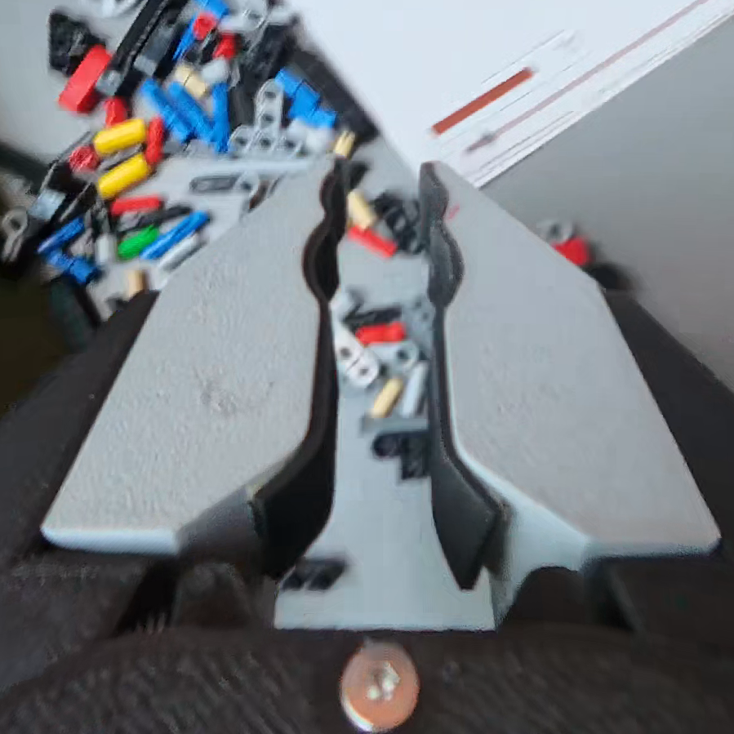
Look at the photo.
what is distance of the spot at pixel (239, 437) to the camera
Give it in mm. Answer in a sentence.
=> It's about 77mm away.
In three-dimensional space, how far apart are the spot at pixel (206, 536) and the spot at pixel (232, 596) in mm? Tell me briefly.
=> Close to 8mm.
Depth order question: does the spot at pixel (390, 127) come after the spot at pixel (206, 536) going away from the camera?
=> Yep.
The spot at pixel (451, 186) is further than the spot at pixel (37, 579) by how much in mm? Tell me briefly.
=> 48mm.
